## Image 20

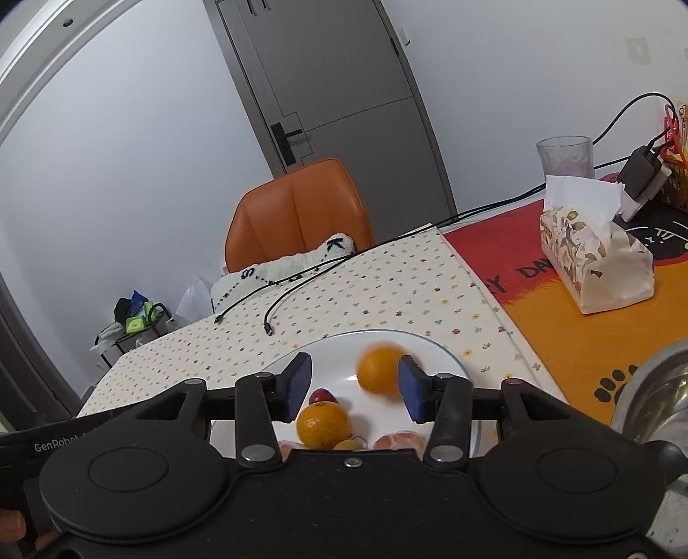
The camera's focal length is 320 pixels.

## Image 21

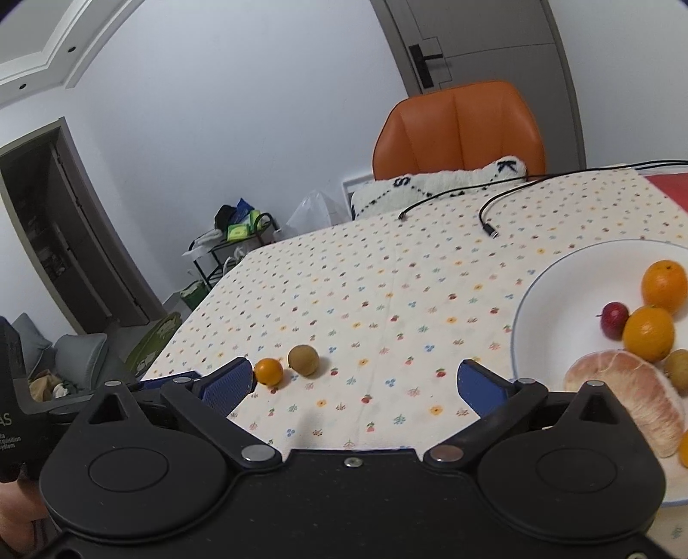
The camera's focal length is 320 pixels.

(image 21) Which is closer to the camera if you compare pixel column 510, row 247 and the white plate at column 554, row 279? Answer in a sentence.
The white plate at column 554, row 279 is the nearer one.
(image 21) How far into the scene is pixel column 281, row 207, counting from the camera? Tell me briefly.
It's roughly 74.5 inches from the lens.
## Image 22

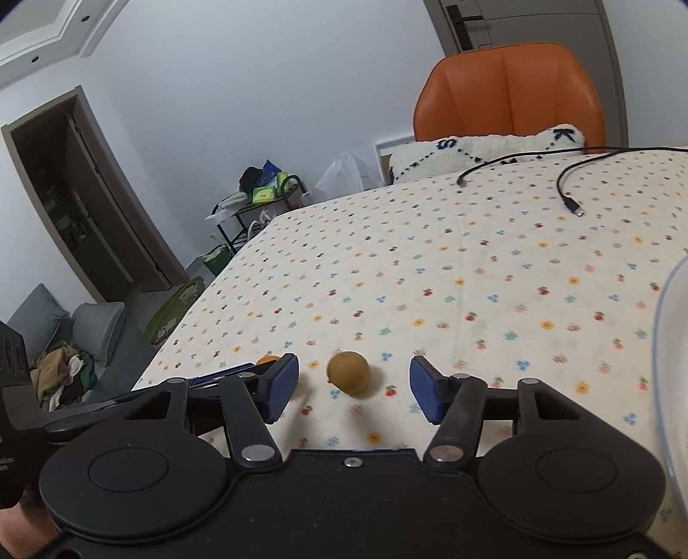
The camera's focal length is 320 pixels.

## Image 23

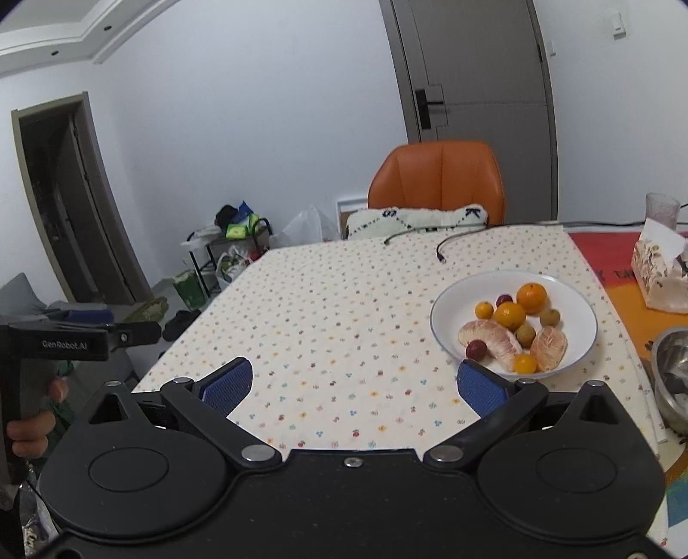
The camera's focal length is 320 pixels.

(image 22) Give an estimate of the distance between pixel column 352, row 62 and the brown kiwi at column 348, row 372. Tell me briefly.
About 63.1 inches apart.
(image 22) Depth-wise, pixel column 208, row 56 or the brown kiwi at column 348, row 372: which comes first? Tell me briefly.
That's the brown kiwi at column 348, row 372.
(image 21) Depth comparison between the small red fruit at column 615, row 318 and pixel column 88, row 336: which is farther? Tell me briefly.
I'd go with pixel column 88, row 336.
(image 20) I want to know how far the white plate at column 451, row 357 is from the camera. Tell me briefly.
8.2 inches, roughly.
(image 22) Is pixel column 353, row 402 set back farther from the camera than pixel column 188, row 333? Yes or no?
No.
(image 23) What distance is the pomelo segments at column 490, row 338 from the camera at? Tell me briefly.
Looks like 13.2 inches.
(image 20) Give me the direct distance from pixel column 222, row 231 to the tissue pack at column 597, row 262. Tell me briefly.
Approximately 69.4 inches.
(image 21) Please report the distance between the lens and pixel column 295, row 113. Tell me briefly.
Its depth is about 60.6 inches.
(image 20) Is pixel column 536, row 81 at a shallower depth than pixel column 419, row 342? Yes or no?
No.
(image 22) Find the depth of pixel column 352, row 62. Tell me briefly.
Around 51.5 inches.
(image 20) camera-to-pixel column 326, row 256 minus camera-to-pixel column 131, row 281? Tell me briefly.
Approximately -37.0 inches.
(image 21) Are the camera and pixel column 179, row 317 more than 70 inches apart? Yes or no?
Yes.
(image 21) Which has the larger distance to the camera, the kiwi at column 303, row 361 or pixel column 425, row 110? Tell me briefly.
Pixel column 425, row 110 is further.
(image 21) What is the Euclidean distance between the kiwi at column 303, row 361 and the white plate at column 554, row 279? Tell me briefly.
Somewhere around 8.0 inches.
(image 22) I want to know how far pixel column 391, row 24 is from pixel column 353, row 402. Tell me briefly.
It's about 62.9 inches.
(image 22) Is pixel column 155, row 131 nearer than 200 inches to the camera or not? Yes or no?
Yes.
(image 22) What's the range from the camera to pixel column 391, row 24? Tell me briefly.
I'd estimate 44.2 inches.
